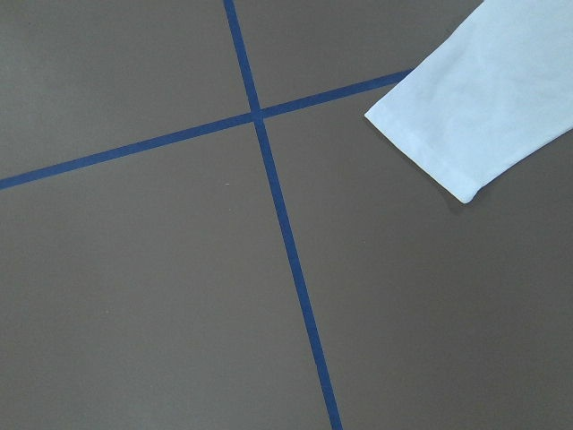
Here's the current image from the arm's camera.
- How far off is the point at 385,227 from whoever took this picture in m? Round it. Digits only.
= 0.40
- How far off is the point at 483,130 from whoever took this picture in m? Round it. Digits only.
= 0.40
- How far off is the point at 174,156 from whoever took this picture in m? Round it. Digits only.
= 0.42
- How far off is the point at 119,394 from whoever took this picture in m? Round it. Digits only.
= 0.41
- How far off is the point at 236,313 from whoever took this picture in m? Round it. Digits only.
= 0.41
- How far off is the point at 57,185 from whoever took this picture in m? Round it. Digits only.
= 0.42
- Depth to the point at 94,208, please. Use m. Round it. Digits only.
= 0.42
